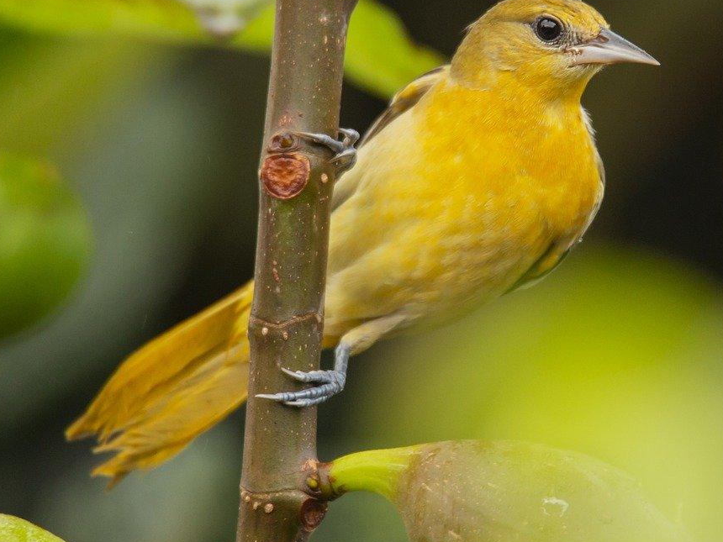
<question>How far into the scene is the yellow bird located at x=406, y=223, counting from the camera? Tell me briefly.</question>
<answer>The distance between the lens and the yellow bird located at x=406, y=223 is 50.5 centimetres.</answer>
